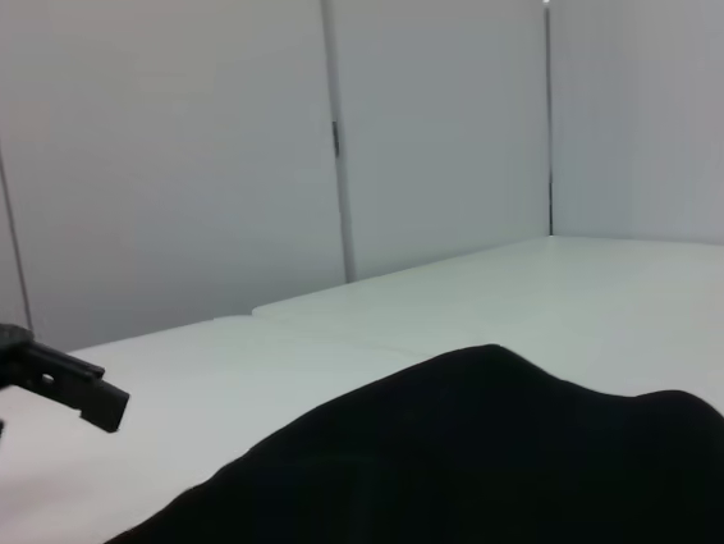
Operator: How far into the scene is the spot at <516, 39>, counting from the camera?
Robot: 1.164 m
Operator: How far into the scene is the spot at <646, 94>, counting from the camera?
Robot: 1.094 m
Operator: Tell me the distance between the spot at <333, 238> and the spot at <516, 39>.
Robot: 0.417 m
Operator: i need the depth for the spot at <333, 238>
Robot: 1.064 m
Operator: Looking at this photo, what's the depth of the spot at <270, 160>?
Robot: 0.995 m
